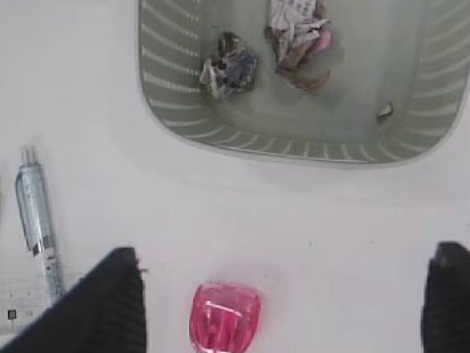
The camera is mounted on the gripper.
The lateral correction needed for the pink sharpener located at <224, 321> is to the left.
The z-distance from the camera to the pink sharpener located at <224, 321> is 36 cm.
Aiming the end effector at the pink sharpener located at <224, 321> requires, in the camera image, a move down.
